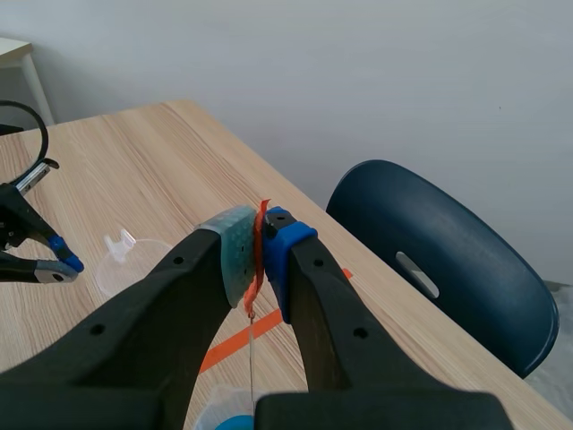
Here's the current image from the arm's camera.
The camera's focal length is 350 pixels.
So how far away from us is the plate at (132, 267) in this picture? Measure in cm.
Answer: Around 53.1 cm
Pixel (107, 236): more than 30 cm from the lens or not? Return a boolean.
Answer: True
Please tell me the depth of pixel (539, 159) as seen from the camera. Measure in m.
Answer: Around 1.043 m
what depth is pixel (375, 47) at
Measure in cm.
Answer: Around 97.0 cm
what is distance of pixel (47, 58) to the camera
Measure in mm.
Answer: Around 1223 mm
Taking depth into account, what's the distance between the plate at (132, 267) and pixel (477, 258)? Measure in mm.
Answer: Around 533 mm
